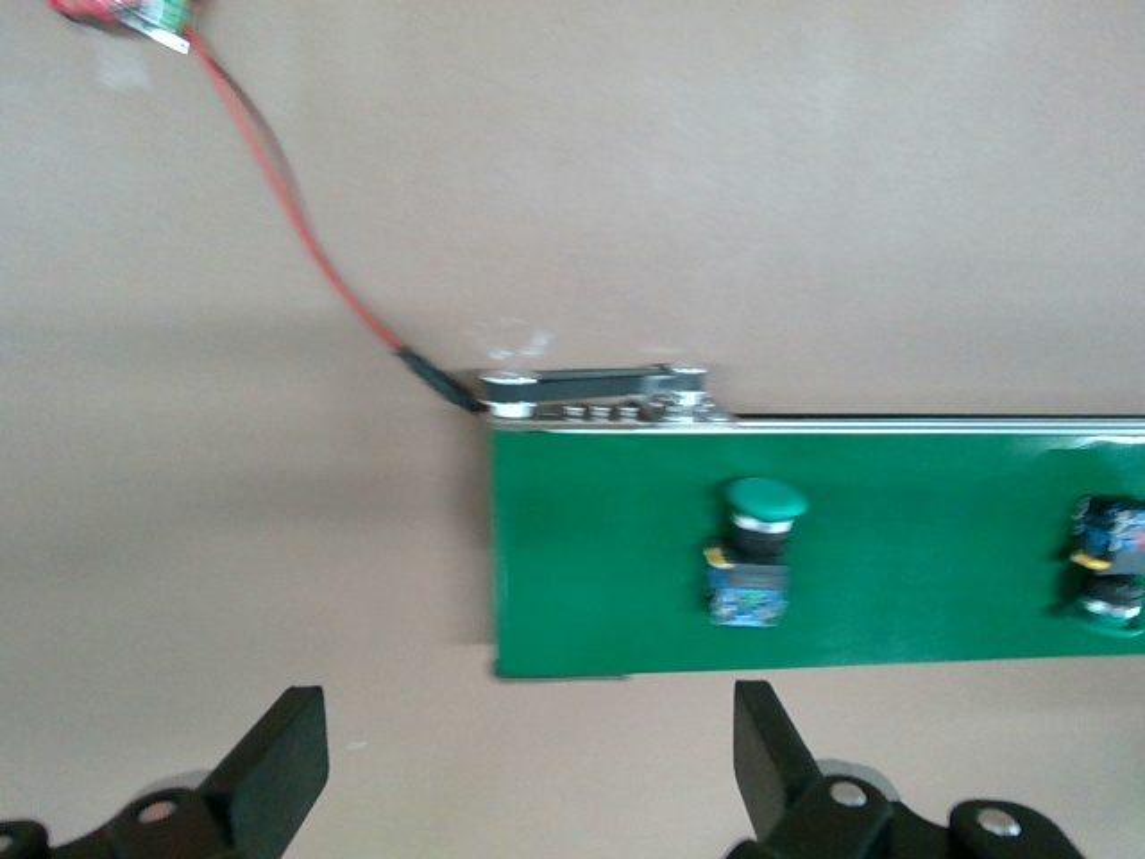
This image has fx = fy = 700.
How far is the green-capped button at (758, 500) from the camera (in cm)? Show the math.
True size ≈ 4.5 cm
Edge pixels: (727, 500), (805, 500)
Size in the image = 805 - 727 = 78 px
Depth = focal length * true size / size in the image = 700 * 4.5 / 78 = 40.4 cm
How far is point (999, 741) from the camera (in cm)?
54.4
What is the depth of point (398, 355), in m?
0.412
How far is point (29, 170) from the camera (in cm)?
36.6
